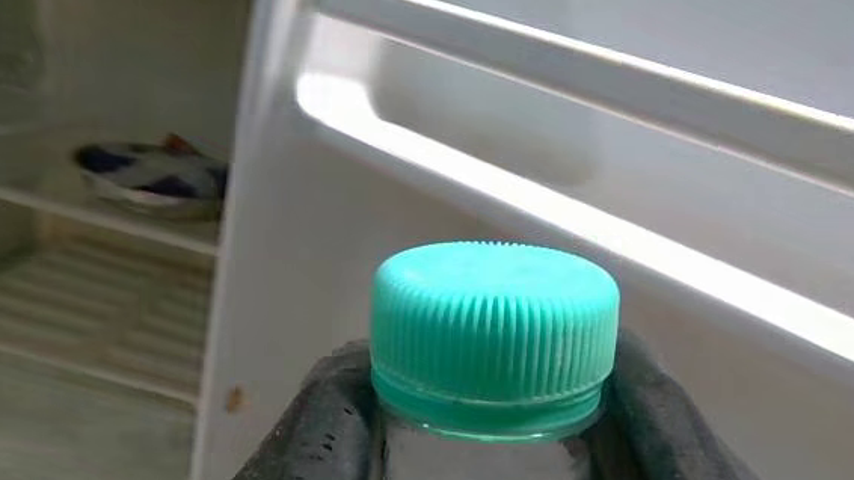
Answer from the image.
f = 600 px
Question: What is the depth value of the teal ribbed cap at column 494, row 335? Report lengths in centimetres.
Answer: Roughly 6.5 cm.

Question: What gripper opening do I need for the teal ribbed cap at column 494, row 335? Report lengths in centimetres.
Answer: Roughly 2.9 cm.

